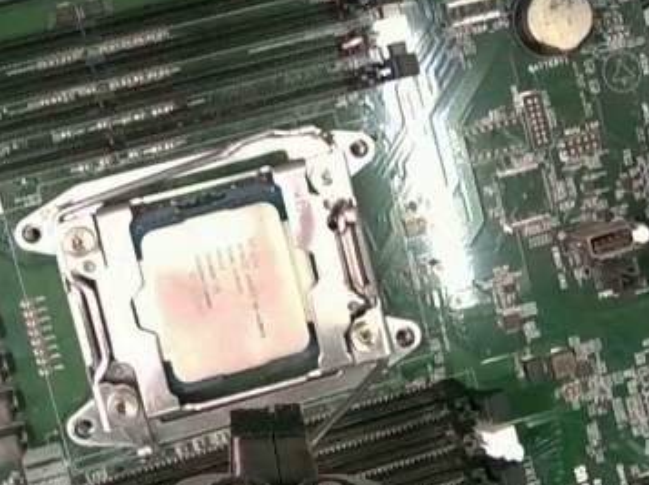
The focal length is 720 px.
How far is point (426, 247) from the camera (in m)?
0.209
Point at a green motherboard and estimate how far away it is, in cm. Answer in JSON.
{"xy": [506, 186], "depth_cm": 21.1}
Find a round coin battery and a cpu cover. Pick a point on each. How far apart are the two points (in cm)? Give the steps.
Round coin battery: at (553, 13), depth: about 20.7 cm
Cpu cover: at (364, 280), depth: about 20.1 cm
Offset in the image plane: about 9.4 cm
Depth offset = 20.7 - 20.1 = 0.6 cm
Total distance = sqrt(offset in the image plane^2 + depth offset^2) = sqrt(9.4^2 + 0.6^2) = 9.4 cm
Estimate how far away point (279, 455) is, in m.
0.132
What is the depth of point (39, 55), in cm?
19.7
